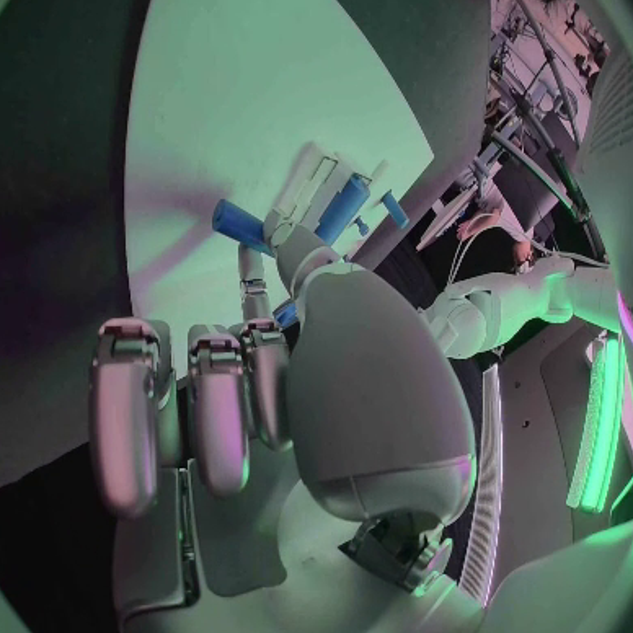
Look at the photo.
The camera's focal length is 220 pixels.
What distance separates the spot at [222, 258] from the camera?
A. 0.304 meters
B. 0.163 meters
B
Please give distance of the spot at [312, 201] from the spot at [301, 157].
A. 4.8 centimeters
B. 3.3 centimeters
B
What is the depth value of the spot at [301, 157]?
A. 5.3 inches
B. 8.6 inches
A
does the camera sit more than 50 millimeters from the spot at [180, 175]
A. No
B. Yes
B
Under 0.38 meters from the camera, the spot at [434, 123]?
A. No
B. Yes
B
